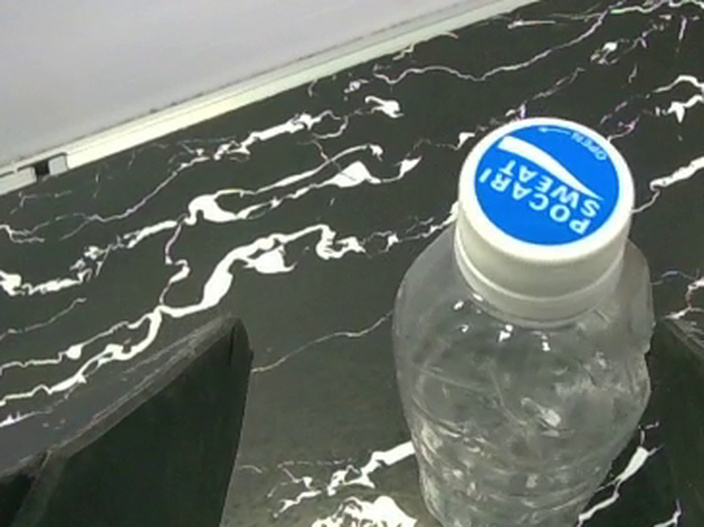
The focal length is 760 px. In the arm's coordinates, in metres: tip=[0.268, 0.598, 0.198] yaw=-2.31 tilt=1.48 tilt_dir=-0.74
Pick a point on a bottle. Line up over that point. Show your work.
Bottle: at (522, 335)
Going straight down, the gripper lands at: (444, 363)
Gap right in the picture ≈ 0.015 m
Gap up in the picture ≈ -0.002 m
Picture right, in the arm's axes = (cos(yaw), sin(yaw)) = (cos(-2.31), sin(-2.31)) = (-0.674, -0.739)
Picture up, in the arm's axes = (-sin(yaw), cos(yaw)) = (0.739, -0.674)
Move = gap right × picture right + gap up × picture up = 0.015 × (-0.674, -0.739) + (-0.002) × (0.739, -0.674) = (-0.012, -0.010) m
New position = tip + move = (0.268, 0.598) + (-0.012, -0.010) = (0.256, 0.588) m
Distance to move = √((-0.012)² + (-0.010)²) = 0.016 m
Lined up before the move (within 0.02 m)? 0.016 < 0.02, so yes
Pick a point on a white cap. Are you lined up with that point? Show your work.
White cap: at (547, 189)
Going straight down, the gripper lands at: (444, 363)
Gap right in the picture ≈ 0.019 m
Gap up in the picture ≈ 0.007 m
Picture right, in the arm's axes = (cos(yaw), sin(yaw)) = (cos(-2.31), sin(-2.31)) = (-0.674, -0.739)
Picture up, in the arm's axes = (-sin(yaw), cos(yaw)) = (0.739, -0.674)
Move = gap right × picture right + gap up × picture up = 0.019 × (-0.674, -0.739) + 0.007 × (0.739, -0.674) = (-0.008, -0.019) m
New position = tip + move = (0.268, 0.598) + (-0.008, -0.019) = (0.260, 0.579) m
Distance to move = √((-0.008)² + (-0.019)²) = 0.021 m
Lined up (within 0.02 m)? 0.021 ≥ 0.02, so no
